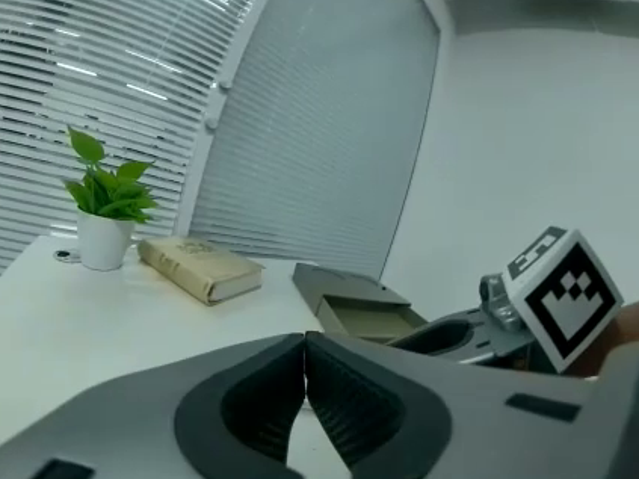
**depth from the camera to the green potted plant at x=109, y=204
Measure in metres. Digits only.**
0.270

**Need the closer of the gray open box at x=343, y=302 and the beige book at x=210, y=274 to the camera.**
beige book

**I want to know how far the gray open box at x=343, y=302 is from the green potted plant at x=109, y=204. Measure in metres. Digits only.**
0.438

